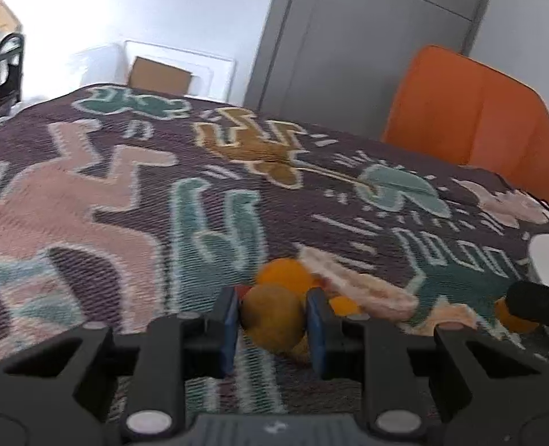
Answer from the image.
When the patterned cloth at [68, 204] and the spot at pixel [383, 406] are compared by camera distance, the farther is the patterned cloth at [68, 204].
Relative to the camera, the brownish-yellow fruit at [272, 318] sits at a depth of 0.134 meters.
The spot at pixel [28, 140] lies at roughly 0.322 meters from the camera.
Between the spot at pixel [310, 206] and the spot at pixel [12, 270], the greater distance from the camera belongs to the spot at pixel [310, 206].
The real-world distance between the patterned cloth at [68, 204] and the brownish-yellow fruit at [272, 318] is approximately 0.198 meters.
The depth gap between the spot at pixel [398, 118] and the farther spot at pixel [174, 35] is 0.794 meters.
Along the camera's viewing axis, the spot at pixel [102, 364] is 0.084 meters out.
